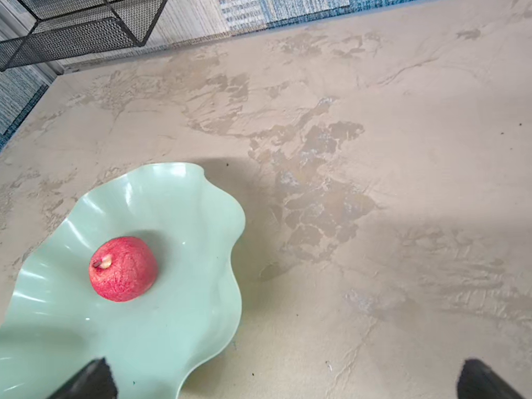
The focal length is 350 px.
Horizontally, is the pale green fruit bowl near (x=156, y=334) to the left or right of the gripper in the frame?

Left

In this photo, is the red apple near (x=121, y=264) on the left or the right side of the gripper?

Left

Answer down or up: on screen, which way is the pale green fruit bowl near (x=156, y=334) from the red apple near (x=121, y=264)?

Down

